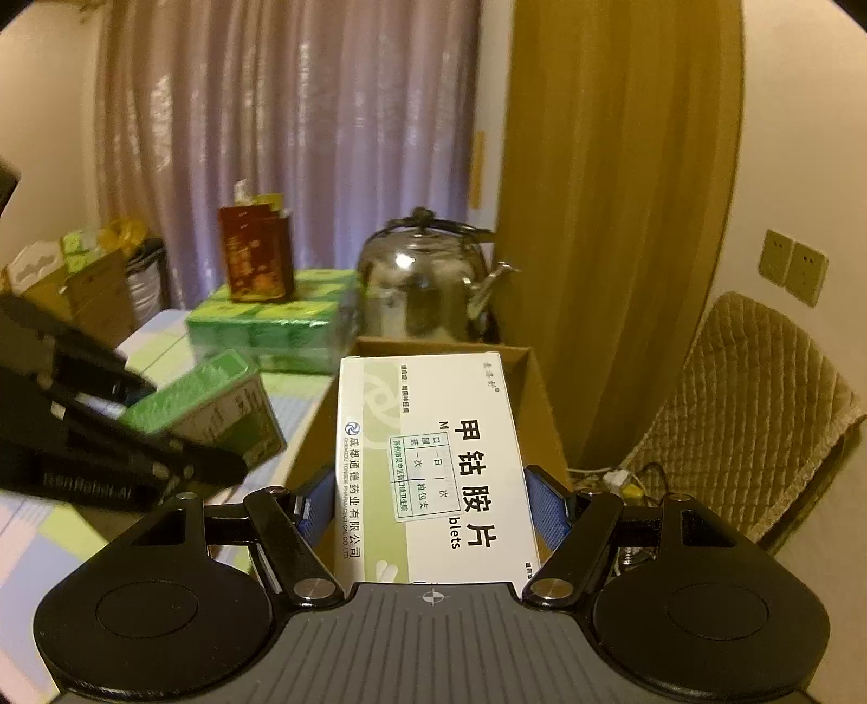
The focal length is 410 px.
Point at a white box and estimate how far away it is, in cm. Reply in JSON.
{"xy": [434, 466], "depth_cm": 13.6}
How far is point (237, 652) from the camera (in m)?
0.039
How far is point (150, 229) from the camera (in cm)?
147.6
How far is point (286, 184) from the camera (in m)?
1.438
